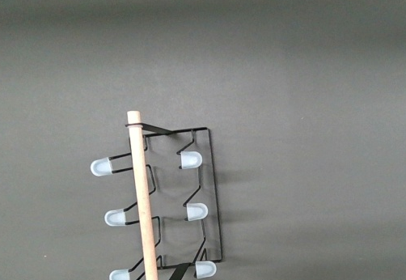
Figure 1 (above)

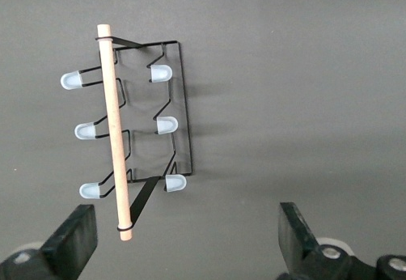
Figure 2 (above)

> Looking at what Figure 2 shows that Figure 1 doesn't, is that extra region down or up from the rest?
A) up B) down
B) down
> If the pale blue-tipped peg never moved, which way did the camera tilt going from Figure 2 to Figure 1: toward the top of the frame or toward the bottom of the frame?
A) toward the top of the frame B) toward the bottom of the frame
A) toward the top of the frame
